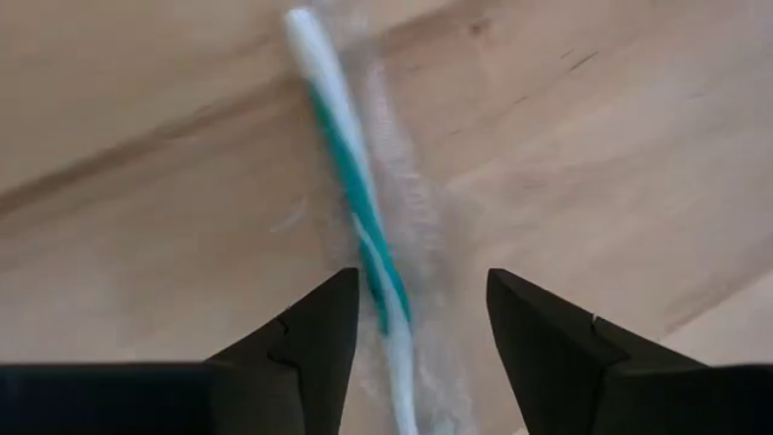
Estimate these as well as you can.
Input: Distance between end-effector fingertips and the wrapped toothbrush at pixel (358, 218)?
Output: 28 mm
